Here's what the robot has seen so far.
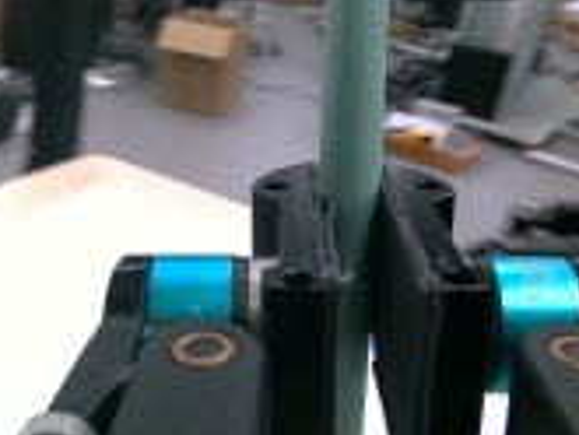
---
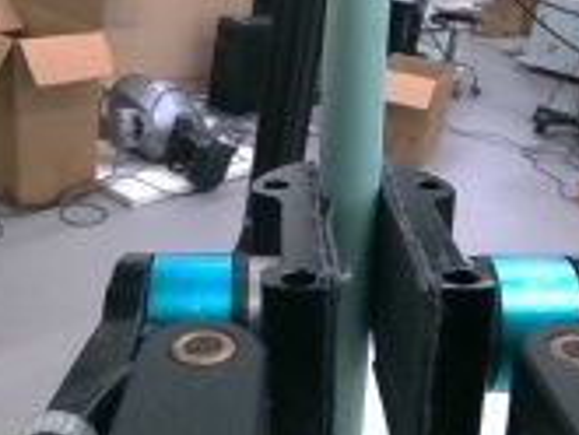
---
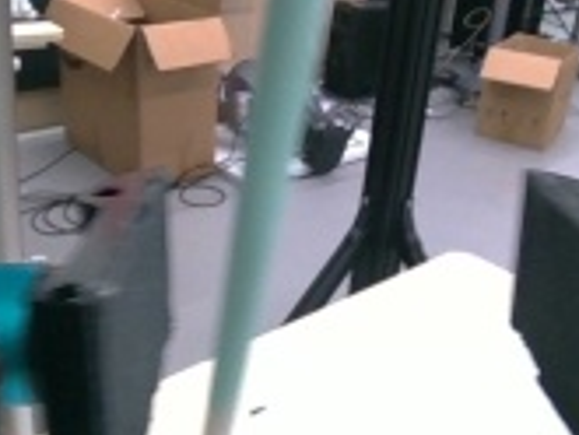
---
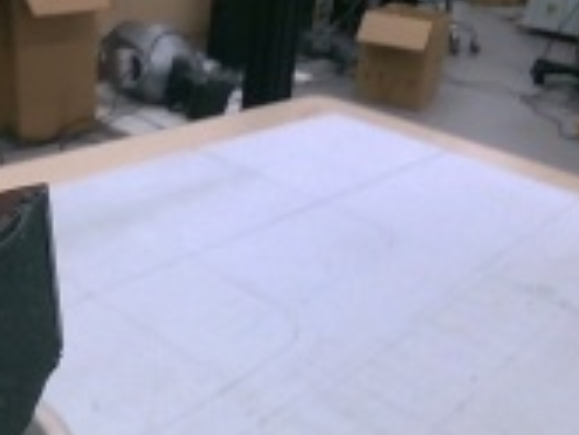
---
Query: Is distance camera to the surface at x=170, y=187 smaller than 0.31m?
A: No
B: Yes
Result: A
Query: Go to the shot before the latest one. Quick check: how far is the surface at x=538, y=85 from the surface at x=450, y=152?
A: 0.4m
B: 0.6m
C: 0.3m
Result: A
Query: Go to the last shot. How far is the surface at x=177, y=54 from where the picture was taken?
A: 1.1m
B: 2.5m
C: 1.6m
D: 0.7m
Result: B
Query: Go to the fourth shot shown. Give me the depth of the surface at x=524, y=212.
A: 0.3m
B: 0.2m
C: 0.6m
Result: C
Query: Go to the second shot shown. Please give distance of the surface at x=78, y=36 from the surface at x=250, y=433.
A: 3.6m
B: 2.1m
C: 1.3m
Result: B
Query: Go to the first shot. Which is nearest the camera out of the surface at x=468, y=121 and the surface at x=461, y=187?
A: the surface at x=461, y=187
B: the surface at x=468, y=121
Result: A
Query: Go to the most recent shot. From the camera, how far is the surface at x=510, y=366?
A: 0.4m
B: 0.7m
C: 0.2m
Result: A
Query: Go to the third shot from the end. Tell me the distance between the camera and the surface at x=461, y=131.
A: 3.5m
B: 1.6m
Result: A
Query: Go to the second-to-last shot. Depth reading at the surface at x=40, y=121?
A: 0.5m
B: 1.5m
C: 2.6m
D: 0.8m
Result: C
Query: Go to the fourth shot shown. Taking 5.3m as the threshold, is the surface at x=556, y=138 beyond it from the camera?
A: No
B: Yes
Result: A
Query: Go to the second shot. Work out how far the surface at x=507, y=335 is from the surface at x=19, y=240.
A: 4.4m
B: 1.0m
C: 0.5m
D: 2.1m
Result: D
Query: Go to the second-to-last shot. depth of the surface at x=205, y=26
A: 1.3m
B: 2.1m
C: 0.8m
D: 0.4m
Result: B
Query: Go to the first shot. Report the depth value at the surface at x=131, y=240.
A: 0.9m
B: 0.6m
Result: B
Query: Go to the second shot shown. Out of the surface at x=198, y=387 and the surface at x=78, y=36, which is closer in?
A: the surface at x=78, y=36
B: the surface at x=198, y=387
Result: B
